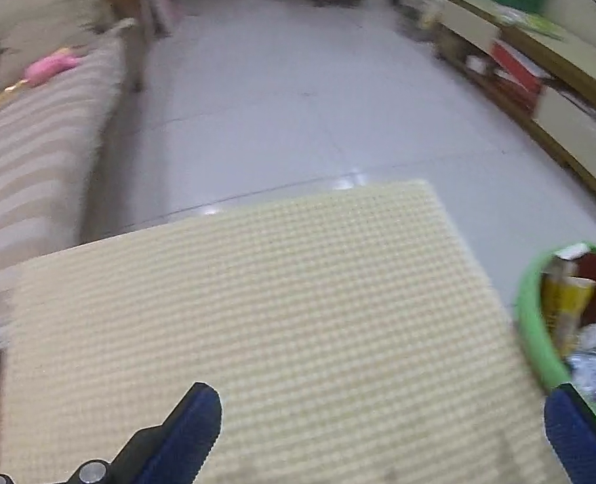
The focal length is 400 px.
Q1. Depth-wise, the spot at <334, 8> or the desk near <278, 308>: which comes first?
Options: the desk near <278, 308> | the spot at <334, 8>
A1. the desk near <278, 308>

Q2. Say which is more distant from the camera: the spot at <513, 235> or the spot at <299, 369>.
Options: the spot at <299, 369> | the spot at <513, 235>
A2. the spot at <513, 235>

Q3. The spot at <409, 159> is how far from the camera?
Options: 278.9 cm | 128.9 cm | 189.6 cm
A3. 128.9 cm

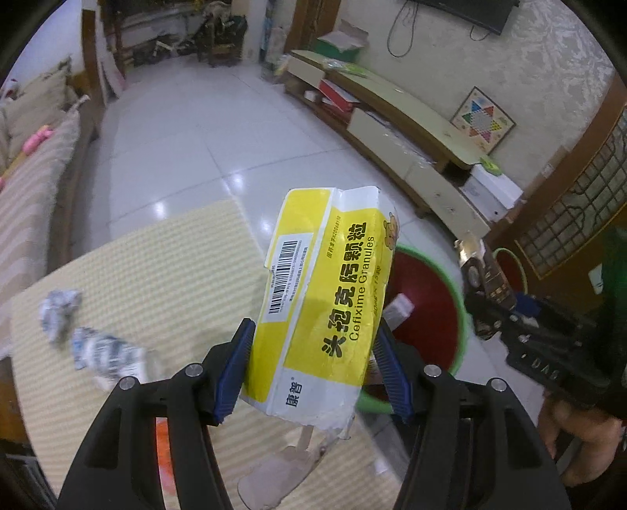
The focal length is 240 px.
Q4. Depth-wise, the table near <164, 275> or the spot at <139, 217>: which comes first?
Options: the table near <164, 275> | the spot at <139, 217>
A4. the table near <164, 275>

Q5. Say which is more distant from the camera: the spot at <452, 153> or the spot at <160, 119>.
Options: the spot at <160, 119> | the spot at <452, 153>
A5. the spot at <160, 119>

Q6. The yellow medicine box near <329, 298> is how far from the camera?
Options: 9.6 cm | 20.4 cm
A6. 9.6 cm

